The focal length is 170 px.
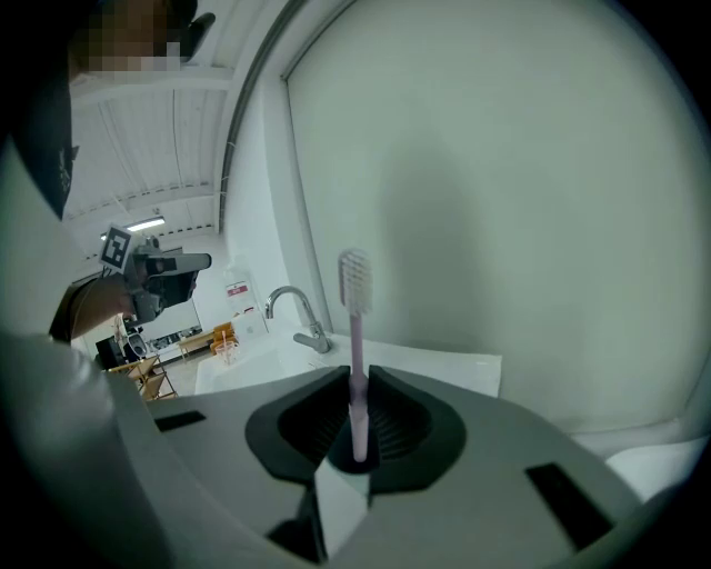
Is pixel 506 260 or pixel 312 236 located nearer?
pixel 506 260

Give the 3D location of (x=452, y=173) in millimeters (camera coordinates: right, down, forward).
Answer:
(233, -270, 334)

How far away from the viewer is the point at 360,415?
0.325 ft

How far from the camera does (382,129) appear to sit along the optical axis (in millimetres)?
415

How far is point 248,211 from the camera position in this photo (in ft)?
3.558

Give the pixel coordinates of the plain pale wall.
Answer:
(501, 167)

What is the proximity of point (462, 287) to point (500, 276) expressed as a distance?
97 millimetres

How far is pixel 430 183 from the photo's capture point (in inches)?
14.93

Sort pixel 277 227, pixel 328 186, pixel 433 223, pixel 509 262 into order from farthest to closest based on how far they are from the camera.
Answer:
pixel 277 227 → pixel 328 186 → pixel 433 223 → pixel 509 262

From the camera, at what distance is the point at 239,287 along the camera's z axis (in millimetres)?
1416

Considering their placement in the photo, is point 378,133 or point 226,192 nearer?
point 378,133

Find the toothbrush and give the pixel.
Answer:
(357, 332)

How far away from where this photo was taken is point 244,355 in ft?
2.176

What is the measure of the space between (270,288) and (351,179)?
0.842 metres

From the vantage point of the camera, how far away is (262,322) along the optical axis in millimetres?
1518

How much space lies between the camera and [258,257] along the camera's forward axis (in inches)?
43.53

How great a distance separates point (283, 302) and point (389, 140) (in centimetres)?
89.0

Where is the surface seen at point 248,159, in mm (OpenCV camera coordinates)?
(-786, -898, 913)

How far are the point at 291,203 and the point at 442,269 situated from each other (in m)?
0.766
